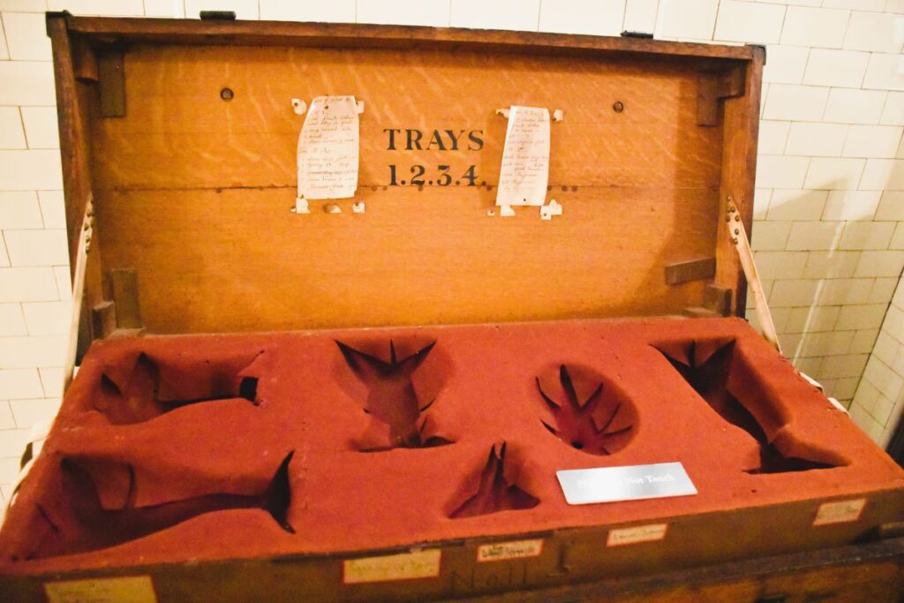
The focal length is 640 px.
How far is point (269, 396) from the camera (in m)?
0.799
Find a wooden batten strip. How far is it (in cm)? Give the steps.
Position in the image: (380, 34)
Edge pixels: (55, 12), (760, 50)
Size in the image = √((760 − 55)² + (50 − 12)²) = 706 px
Real size ≈ 93.3 cm
Depth = focal length × real size ÷ size in the image = 640 × 93.3 ÷ 706 = 84.6 cm
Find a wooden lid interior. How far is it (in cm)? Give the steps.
Position in the image: (410, 235)
Edge pixels: (69, 197), (752, 176)
Size in the image = √((752 − 69)² + (197 − 176)²) = 683 px
Real size ≈ 100.5 cm
Depth = focal length × real size ÷ size in the image = 640 × 100.5 ÷ 683 = 94.2 cm
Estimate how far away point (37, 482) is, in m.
0.658
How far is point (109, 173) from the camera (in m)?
0.873
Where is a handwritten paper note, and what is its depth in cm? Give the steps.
Position in the image: (329, 149)
Edge pixels: (324, 198), (335, 97)
Size in the image = √((335 − 324)² + (198 − 97)²) = 102 px
Real size ≈ 14.4 cm
Depth = focal length × real size ÷ size in the image = 640 × 14.4 ÷ 102 = 90.4 cm
